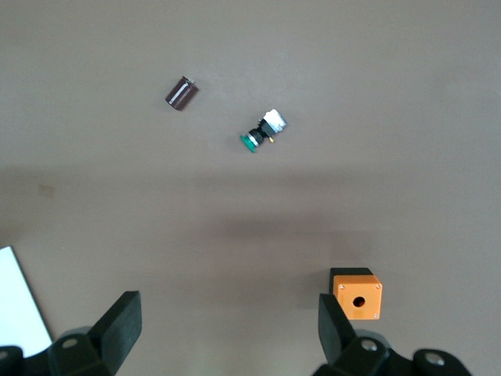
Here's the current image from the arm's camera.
Fingertips to the orange box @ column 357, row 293: how far? A rough figure will do. Spell it out. Answer: forty-four centimetres
